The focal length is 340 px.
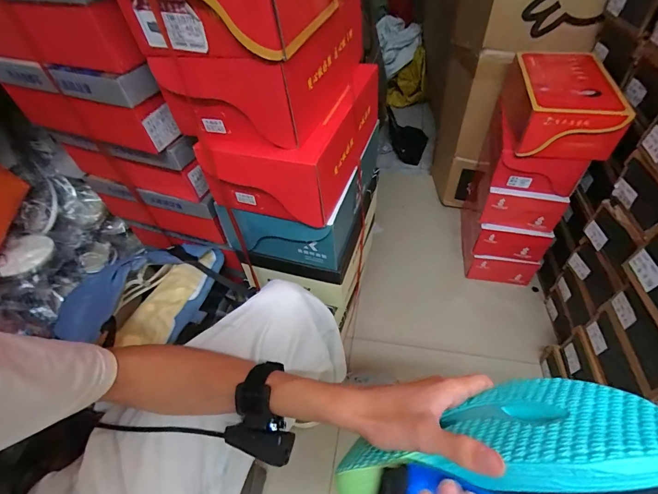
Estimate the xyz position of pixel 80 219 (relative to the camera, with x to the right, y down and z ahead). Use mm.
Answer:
(-581, -63, 789)

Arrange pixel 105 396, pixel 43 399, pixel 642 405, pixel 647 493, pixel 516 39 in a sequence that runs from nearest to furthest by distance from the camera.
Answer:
1. pixel 647 493
2. pixel 642 405
3. pixel 43 399
4. pixel 105 396
5. pixel 516 39

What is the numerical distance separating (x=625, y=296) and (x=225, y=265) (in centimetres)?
79.0

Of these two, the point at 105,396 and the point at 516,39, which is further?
the point at 516,39

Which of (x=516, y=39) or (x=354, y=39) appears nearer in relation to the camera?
(x=354, y=39)

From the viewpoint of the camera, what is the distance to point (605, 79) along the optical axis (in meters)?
0.818

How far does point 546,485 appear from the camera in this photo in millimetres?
218

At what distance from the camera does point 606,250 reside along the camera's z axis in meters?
0.726

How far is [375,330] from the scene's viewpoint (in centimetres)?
101.1

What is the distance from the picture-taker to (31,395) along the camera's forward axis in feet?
0.865

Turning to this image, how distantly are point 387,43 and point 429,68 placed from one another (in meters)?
0.261

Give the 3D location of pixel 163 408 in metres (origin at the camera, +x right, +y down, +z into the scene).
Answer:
(-0.180, 0.175, 0.365)

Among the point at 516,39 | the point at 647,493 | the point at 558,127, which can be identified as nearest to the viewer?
the point at 647,493

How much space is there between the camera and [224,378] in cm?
35.4

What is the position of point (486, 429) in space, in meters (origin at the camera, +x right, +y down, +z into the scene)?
(0.124, 0.144, 0.267)

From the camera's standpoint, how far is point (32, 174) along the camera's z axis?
0.743m

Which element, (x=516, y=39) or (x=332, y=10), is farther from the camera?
(x=516, y=39)

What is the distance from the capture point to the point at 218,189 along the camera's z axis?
0.511 meters

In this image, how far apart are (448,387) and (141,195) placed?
0.623 m

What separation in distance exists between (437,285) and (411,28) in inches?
47.16

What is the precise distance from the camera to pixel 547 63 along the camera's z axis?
0.830 metres

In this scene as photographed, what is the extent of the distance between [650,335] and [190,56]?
0.815 m

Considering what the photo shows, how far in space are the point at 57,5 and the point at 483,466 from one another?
61.3 cm
